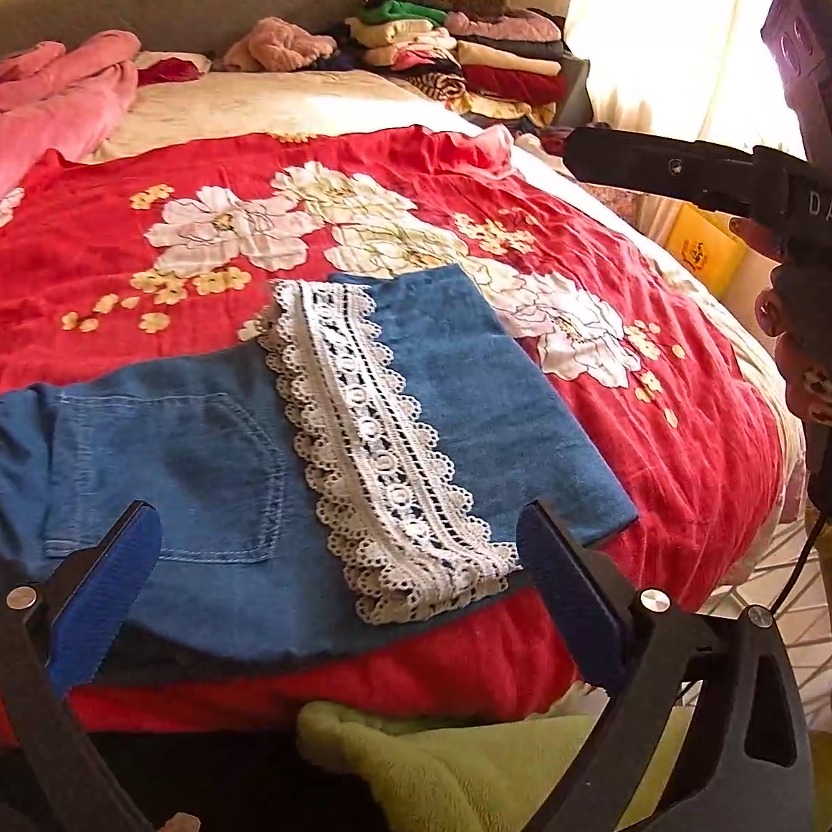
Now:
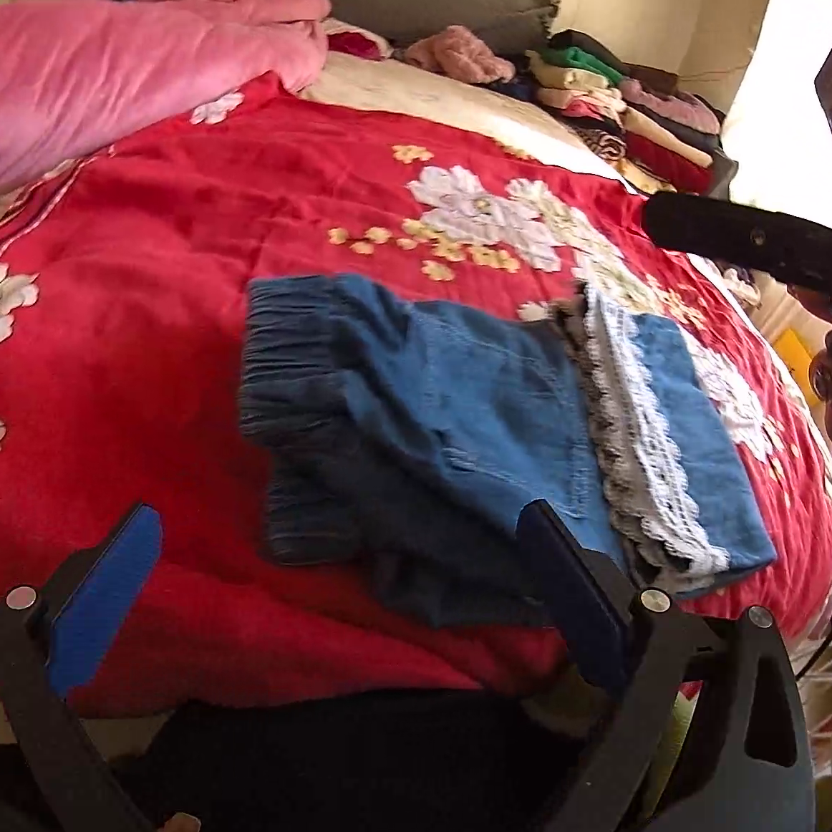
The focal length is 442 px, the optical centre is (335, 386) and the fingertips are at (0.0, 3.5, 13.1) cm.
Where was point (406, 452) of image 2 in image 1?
[6, 556]
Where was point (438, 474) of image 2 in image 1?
[25, 570]
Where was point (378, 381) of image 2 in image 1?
out of view
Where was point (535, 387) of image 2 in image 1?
[218, 425]
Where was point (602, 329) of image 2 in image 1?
[304, 328]
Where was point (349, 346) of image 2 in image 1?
out of view
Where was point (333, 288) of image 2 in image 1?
out of view
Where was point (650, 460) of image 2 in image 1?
[379, 463]
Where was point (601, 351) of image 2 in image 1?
[303, 355]
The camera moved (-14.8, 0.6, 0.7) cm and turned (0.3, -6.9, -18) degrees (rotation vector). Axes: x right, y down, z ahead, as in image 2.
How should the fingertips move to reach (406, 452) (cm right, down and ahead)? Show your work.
In image 1: (6, 556)
Lens distortion: too large to triangulate
Depth: about 13.6 cm
Right of the camera = (x - centre x) * depth / focal length = (406 - 335) * 13.6 / 442 = 2.2 cm
Down from the camera = (y - centre y) * depth / focal length = (452 - 386) * 13.6 / 442 = 2.0 cm
From the fingertips = (right, down, depth) - fingertips = (2.2, 2.0, 13.6) - (0.0, 3.5, 13.1) = (2.2, -1.5, 0.5) cm
Would the fingertips close on that exact spot? maybe
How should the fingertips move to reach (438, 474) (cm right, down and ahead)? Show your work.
In image 1: (25, 570)
Lens distortion: too large to triangulate
Depth: about 13.6 cm
Right of the camera: about 3.3 cm
Down from the camera: about 2.8 cm
From the fingertips = (right, down, depth) - fingertips = (3.3, 2.8, 13.6) - (0.0, 3.5, 13.1) = (3.3, -0.7, 0.5) cm
Would the fingertips close on that exact spot? maybe
